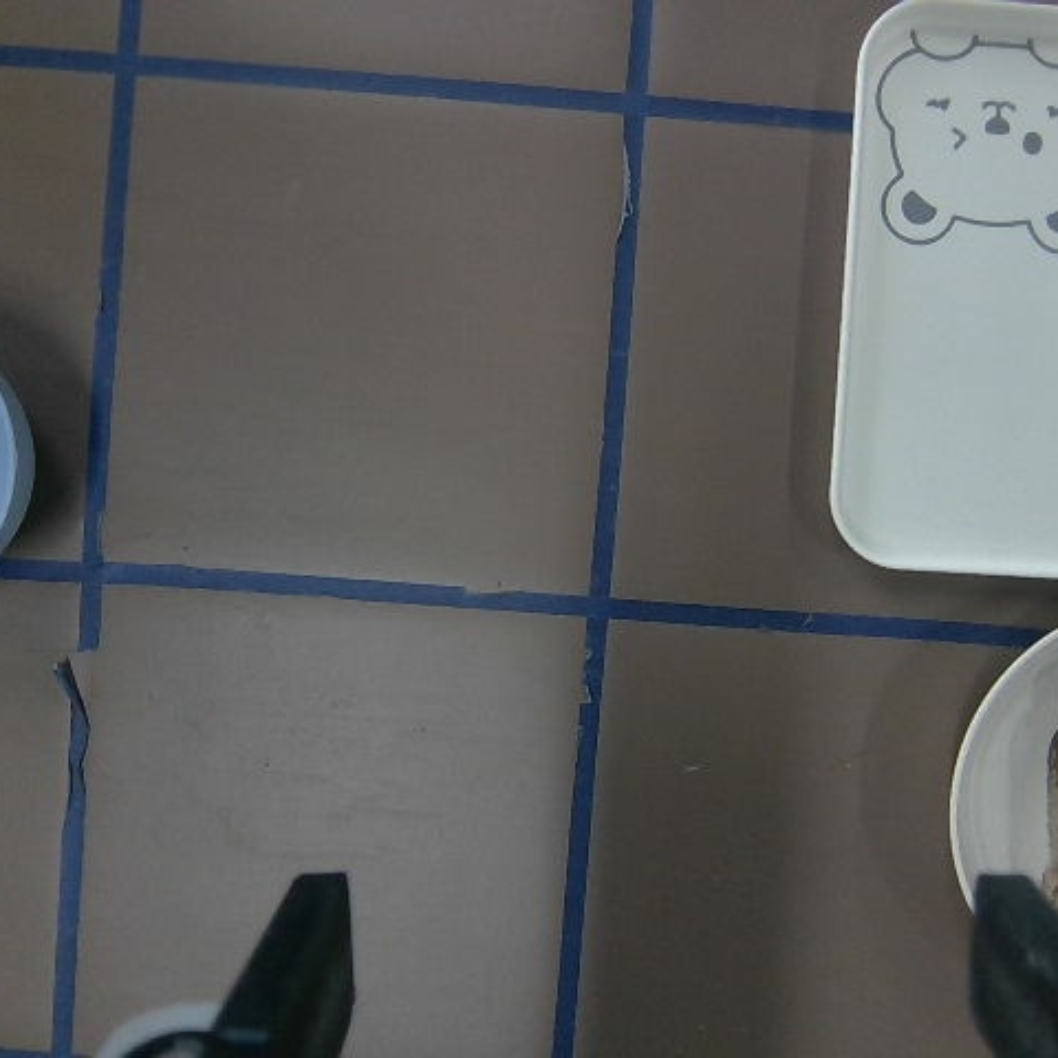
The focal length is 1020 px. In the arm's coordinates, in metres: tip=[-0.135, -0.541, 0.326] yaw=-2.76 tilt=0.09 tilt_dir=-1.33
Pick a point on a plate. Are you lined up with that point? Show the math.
Plate: at (1001, 765)
Where the gripper would land: (593, 641)
Offset right in the image ≈ 0.194 m
Offset up in the image ≈ -0.063 m
Image right, in the arm's axes = (cos(yaw), sin(yaw)) = (cos(-2.76), sin(-2.76)) = (-0.928, -0.372)
Image up, in the arm's axes = (-sin(yaw), cos(yaw)) = (0.372, -0.928)
Move = offset right · image right + offset up · image up = 0.194 · (-0.928, -0.372) + (-0.063) · (0.372, -0.928) = (-0.203, -0.014) m
Target = tip + move = (-0.135, -0.541) + (-0.203, -0.014) = (-0.338, -0.555) m
Length of the move = √((-0.203)² + (-0.014)²) = 0.203 m
Lined up (within 0.02 m)? 0.203 ≥ 0.02, so no
